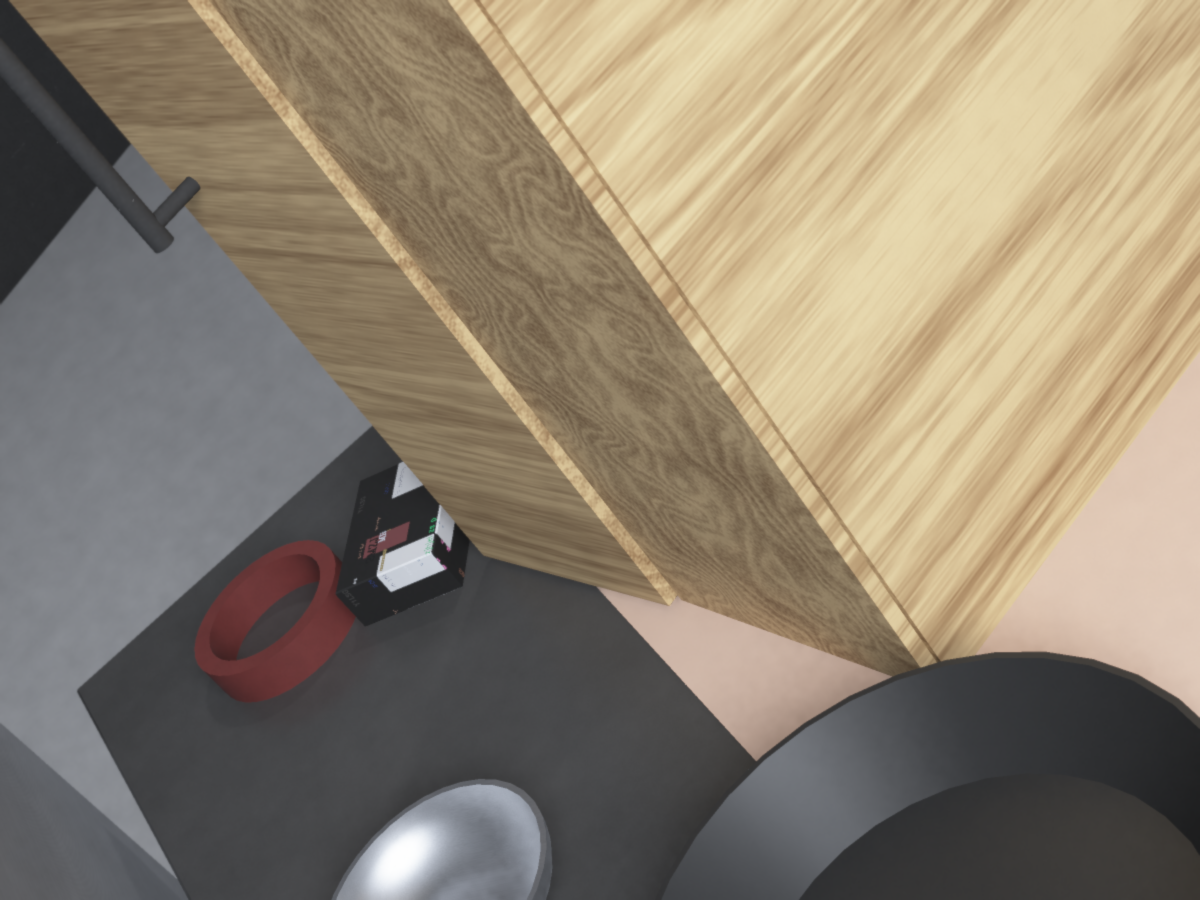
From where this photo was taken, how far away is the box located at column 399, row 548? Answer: Roughly 108.5 cm
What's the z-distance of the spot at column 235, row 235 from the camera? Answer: Roughly 93.6 cm
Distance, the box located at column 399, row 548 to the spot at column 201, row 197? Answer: Roughly 24.3 cm
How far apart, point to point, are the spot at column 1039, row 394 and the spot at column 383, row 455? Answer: Roughly 49.8 cm
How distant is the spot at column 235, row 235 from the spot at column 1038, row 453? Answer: Roughly 37.7 cm
